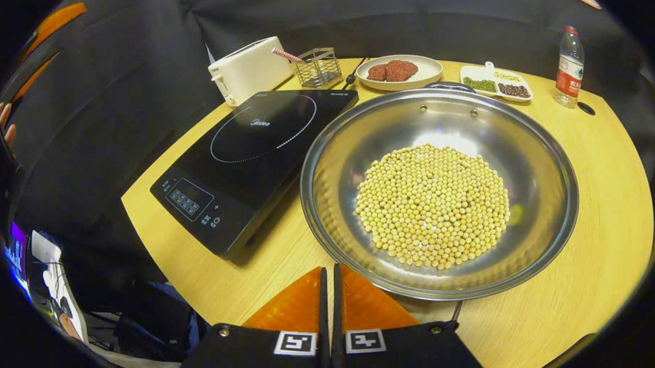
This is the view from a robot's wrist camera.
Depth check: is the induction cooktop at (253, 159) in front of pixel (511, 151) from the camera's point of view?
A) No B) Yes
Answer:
A) No
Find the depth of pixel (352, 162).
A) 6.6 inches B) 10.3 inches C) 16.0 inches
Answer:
B) 10.3 inches
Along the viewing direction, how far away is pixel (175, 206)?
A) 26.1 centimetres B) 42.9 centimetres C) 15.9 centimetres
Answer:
A) 26.1 centimetres
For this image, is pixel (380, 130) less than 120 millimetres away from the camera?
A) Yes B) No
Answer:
B) No
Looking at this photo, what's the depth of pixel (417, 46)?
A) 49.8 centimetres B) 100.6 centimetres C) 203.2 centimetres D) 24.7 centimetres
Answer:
A) 49.8 centimetres
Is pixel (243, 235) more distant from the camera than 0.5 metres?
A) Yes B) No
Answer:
B) No
